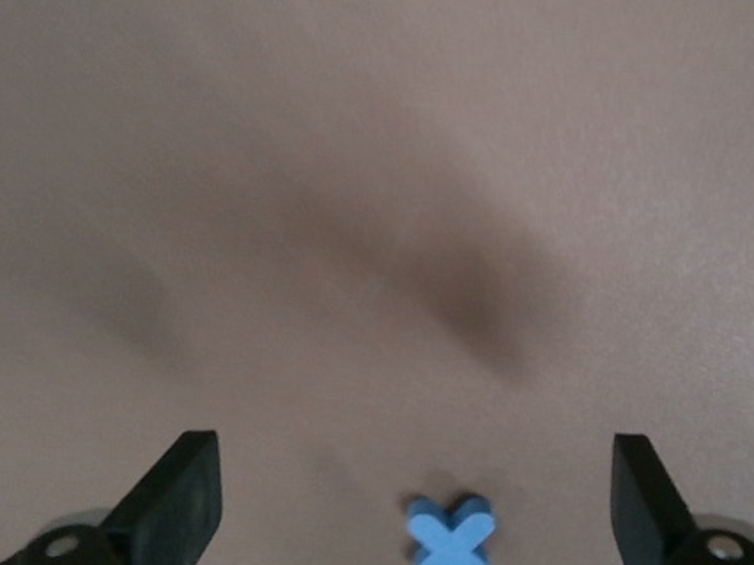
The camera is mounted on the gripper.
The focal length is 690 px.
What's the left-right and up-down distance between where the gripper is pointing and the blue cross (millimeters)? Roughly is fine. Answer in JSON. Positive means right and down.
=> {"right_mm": 8, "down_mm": 31}
